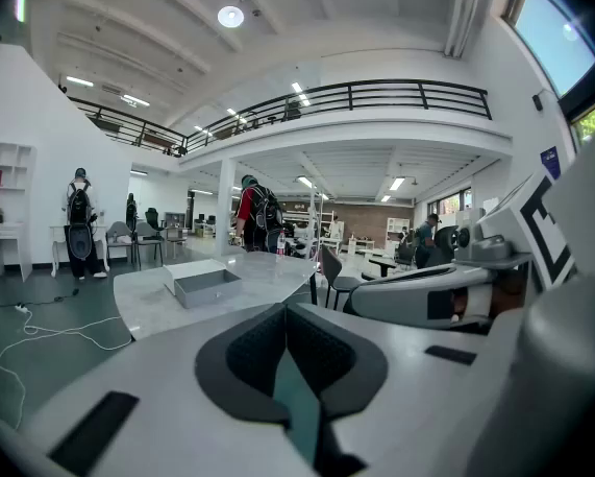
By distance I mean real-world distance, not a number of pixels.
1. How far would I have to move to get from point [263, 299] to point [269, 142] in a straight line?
2.90 metres
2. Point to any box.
[205, 282]
